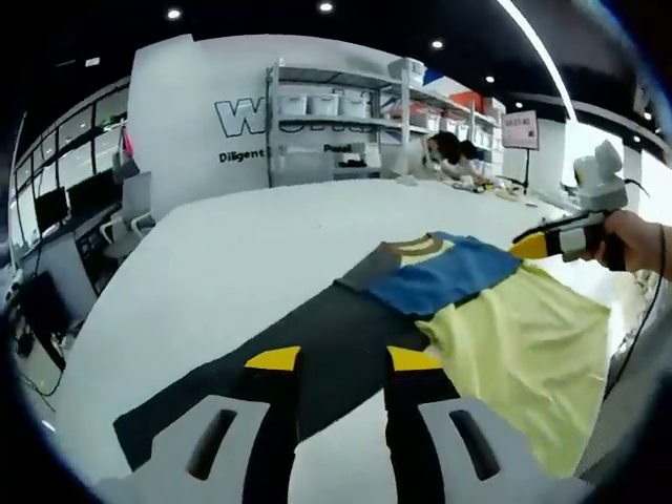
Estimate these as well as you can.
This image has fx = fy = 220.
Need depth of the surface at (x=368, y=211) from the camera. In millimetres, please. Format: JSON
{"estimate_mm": 600}
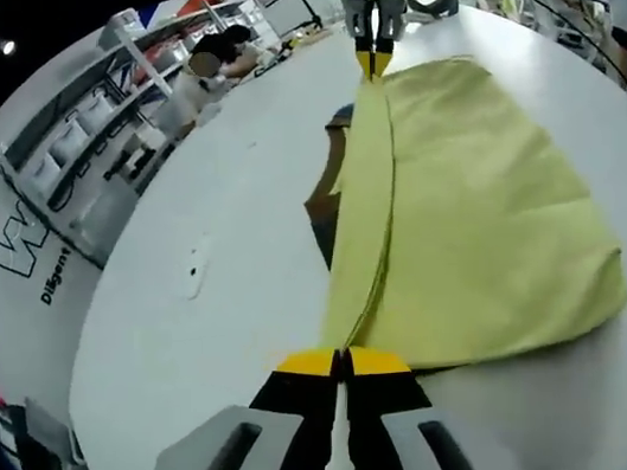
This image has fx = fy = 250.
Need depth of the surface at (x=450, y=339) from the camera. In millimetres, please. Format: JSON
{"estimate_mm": 97}
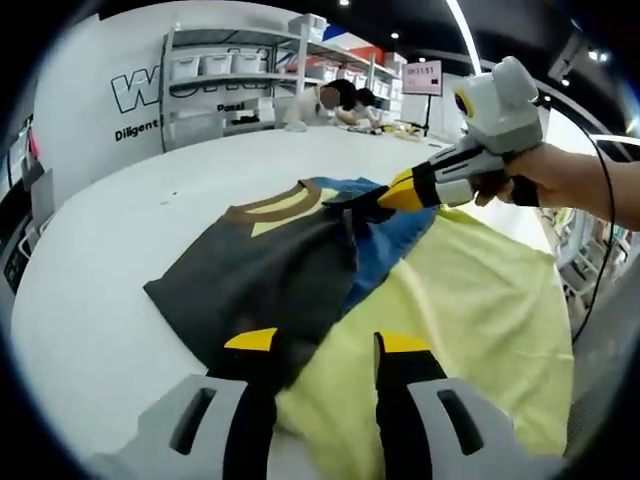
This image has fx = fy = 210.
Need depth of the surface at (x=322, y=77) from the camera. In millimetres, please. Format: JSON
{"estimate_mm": 2261}
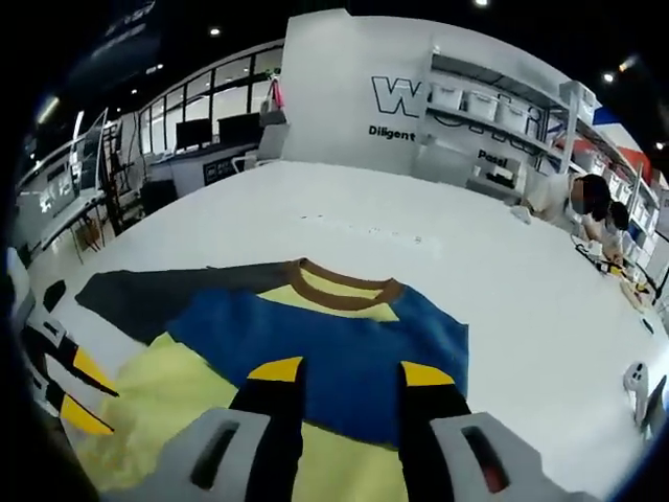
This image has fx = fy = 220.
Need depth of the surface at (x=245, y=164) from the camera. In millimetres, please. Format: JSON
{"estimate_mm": 1973}
